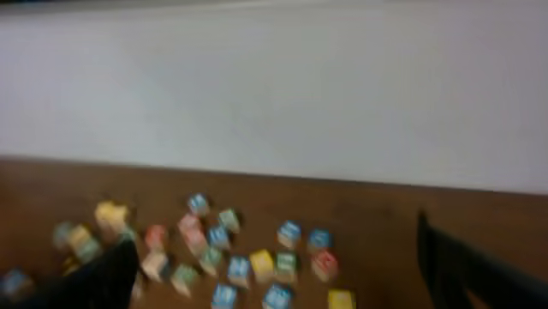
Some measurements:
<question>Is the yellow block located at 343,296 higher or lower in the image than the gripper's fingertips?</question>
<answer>lower</answer>
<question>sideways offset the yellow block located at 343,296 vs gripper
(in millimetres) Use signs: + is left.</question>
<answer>-101</answer>
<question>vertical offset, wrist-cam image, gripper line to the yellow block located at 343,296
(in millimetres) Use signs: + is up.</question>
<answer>-275</answer>
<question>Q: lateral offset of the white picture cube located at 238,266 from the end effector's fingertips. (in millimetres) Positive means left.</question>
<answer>54</answer>
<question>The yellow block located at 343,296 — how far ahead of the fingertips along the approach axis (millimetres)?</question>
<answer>200</answer>
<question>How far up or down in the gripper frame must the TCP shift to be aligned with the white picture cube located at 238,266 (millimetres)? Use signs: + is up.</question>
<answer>-276</answer>
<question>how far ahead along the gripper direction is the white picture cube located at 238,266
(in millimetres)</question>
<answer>255</answer>
